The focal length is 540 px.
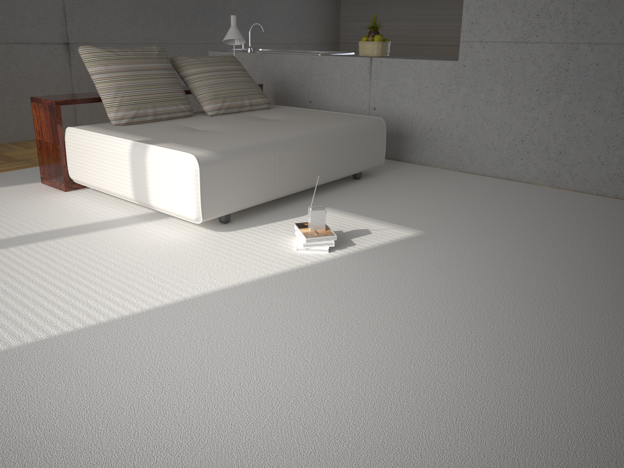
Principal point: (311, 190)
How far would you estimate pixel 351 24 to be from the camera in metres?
10.3

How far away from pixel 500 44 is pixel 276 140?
2248 millimetres

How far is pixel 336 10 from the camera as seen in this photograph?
1029cm

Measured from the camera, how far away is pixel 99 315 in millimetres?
2395

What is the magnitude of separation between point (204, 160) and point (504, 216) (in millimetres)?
2120

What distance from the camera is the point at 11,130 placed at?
20.1 ft

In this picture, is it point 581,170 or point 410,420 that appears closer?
point 410,420

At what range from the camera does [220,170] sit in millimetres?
3345

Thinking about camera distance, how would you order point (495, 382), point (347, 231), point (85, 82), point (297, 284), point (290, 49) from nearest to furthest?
point (495, 382) < point (297, 284) < point (347, 231) < point (85, 82) < point (290, 49)

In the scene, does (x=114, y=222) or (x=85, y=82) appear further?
(x=85, y=82)

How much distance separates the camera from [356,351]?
215 centimetres

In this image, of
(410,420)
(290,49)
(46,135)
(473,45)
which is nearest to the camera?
(410,420)

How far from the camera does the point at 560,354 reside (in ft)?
7.04

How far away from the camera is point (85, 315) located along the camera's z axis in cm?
240

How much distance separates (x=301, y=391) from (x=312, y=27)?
8.76 m

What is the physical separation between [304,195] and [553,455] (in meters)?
2.84

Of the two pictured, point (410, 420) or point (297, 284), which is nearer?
point (410, 420)

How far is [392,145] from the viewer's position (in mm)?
5522

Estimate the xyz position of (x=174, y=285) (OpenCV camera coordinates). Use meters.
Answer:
(-0.69, 0.47, 2.70)

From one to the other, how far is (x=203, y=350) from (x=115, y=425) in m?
0.48

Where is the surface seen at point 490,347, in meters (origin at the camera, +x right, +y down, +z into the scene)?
(0.73, 0.64, 2.19)

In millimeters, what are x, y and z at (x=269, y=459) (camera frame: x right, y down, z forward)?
(-125, 796, 1594)

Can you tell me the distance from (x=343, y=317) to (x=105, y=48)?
312 cm
